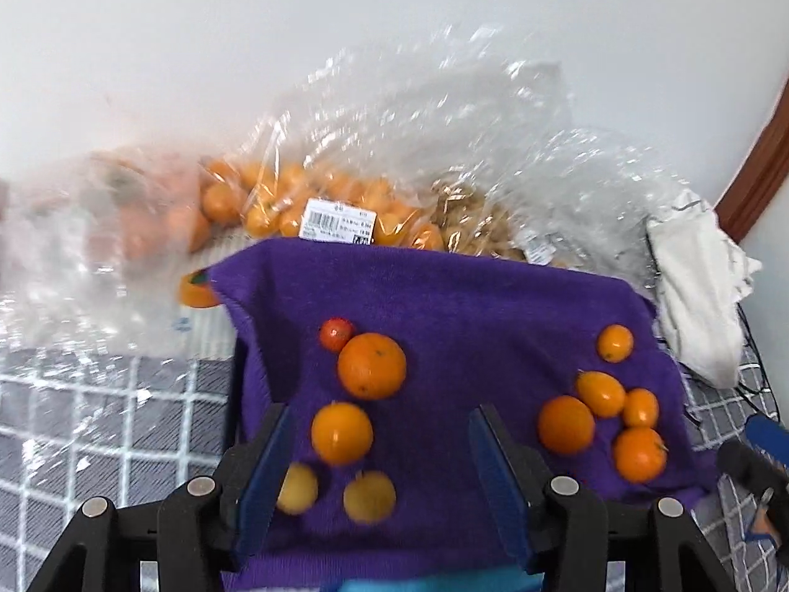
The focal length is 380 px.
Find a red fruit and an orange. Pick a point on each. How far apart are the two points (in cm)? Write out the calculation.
Red fruit: at (334, 333), depth: about 24.3 cm
Orange: at (373, 361), depth: about 22.0 cm
Gap across the image: about 2.9 cm
Depth gap = 24.3 - 22.0 = 2.3 cm
Straight-line distance = sqrt(gap across the image^2 + depth gap^2) = sqrt(2.9^2 + 2.3^2) = 3.7 cm
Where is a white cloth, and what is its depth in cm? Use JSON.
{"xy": [706, 271], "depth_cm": 28.6}
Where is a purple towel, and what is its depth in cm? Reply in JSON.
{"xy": [507, 335], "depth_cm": 28.4}
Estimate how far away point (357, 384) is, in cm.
21.8
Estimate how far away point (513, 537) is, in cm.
6.8
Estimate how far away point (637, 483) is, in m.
0.210
